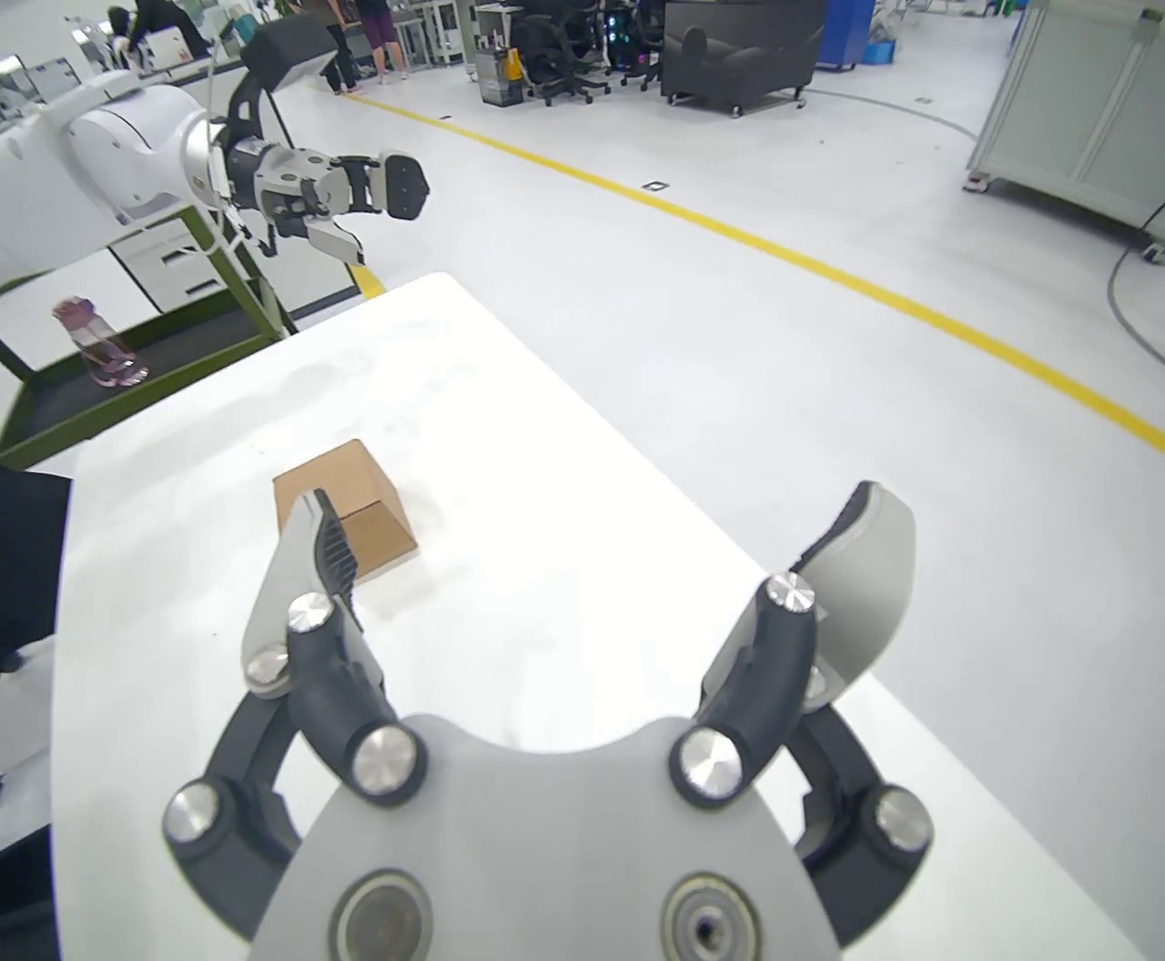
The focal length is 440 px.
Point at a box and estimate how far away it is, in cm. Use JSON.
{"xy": [366, 501], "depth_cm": 34.9}
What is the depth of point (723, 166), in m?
2.330
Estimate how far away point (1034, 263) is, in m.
1.675
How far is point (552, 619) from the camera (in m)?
0.357
